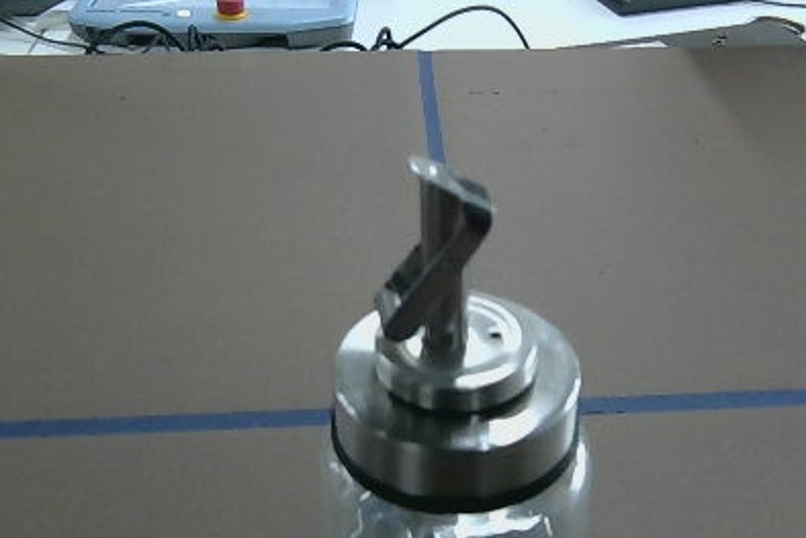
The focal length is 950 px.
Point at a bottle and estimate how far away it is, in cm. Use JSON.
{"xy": [459, 453], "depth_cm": 17.6}
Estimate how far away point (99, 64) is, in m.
0.705
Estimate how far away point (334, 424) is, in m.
0.195
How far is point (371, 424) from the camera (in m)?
0.180
